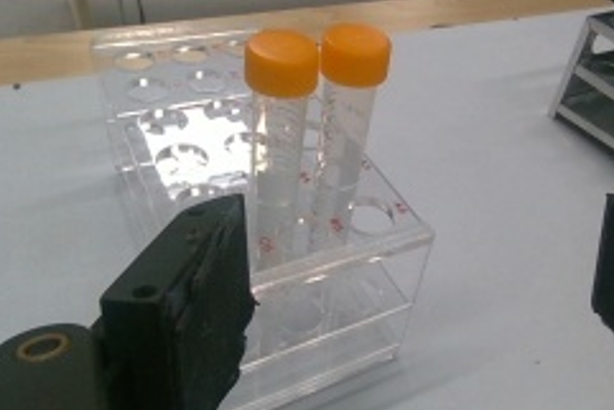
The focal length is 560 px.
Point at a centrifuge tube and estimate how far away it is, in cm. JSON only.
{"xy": [357, 47], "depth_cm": 16.0}
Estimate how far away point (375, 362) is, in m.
0.225
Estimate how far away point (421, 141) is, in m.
0.341
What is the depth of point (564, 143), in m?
0.361
